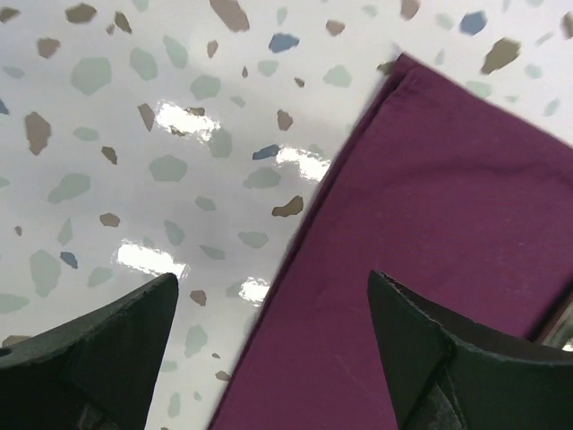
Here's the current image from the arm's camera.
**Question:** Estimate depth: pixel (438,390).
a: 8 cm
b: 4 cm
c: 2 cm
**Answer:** a: 8 cm

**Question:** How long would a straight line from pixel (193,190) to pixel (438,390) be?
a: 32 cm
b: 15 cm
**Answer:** b: 15 cm

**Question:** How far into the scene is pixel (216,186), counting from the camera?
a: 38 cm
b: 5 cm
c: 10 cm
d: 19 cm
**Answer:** d: 19 cm

